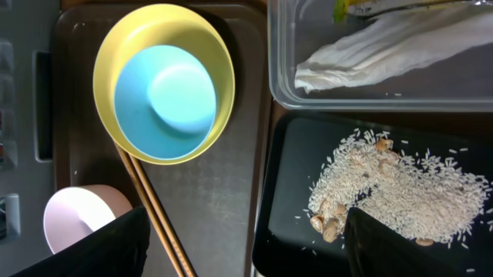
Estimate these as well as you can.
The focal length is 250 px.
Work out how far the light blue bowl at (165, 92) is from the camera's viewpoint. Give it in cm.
It's roughly 30.9 cm from the lens.

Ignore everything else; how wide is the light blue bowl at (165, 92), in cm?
Around 11.5 cm across.

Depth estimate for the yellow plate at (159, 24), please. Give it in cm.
The camera is 29.4 cm from the yellow plate at (159, 24).

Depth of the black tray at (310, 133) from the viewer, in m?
Estimated at 0.279 m.

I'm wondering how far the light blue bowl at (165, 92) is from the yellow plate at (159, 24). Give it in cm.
My estimate is 8.0 cm.

